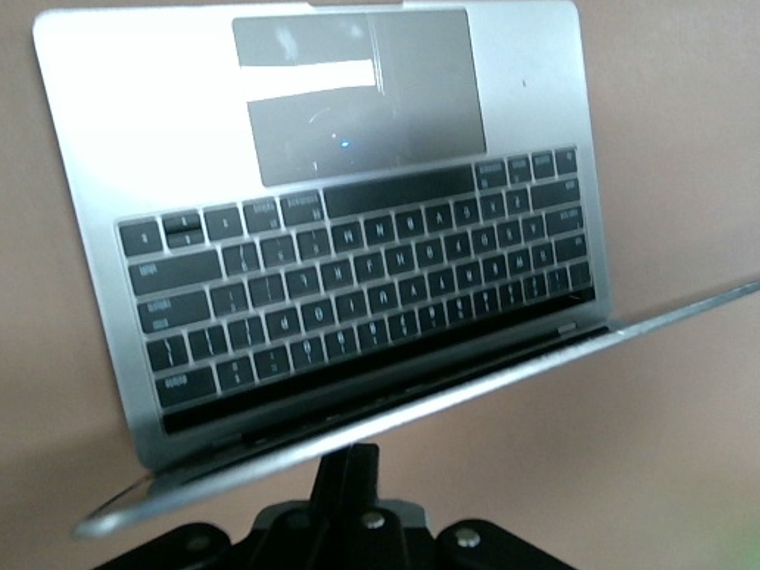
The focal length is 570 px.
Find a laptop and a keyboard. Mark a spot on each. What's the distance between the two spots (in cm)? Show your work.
Laptop: pixel (339, 211), depth: about 30.3 cm
Keyboard: pixel (257, 292), depth: about 28.7 cm
Offset across the image: about 5.8 cm
Depth offset = 30.3 - 28.7 = 1.6 cm
Straight-line distance = sqrt(offset across the image^2 + depth offset^2) = sqrt(5.8^2 + 1.6^2) = 6.0 cm
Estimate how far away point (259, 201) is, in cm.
28.4
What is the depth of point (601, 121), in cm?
38.0
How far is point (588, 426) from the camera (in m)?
0.395
